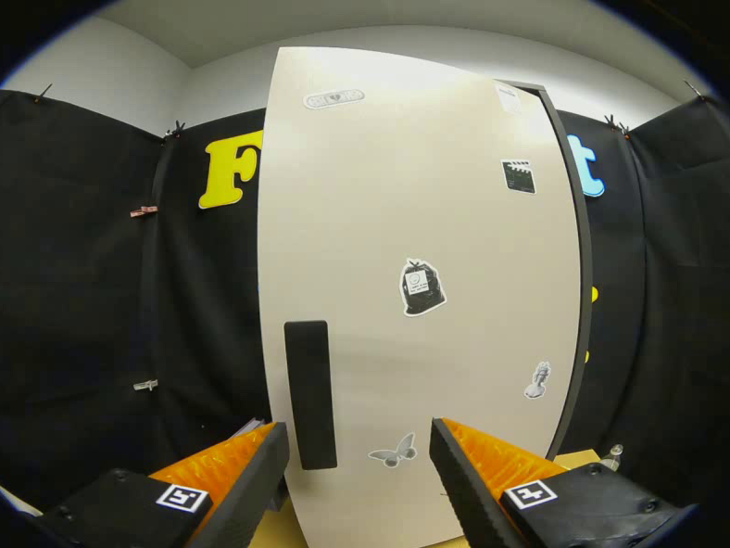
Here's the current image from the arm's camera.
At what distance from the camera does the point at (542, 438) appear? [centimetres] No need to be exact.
Maybe 28 centimetres.

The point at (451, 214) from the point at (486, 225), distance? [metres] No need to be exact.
It's about 0.04 metres.

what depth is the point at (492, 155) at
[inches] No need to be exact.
Somewhere near 11 inches.

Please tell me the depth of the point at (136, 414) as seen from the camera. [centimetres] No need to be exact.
It's about 71 centimetres away.

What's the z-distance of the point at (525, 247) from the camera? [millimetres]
It's about 285 millimetres away.

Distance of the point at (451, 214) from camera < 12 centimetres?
no

